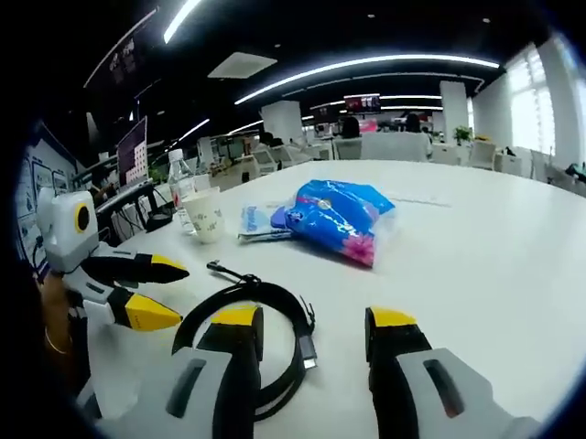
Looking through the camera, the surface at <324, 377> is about 4.0 inches away.
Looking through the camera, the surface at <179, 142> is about 178.7 inches away.
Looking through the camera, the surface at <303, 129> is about 205.1 inches away.
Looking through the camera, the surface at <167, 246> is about 12.6 inches away.
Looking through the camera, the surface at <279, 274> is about 8.4 inches away.
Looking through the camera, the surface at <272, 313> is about 6.3 inches away.
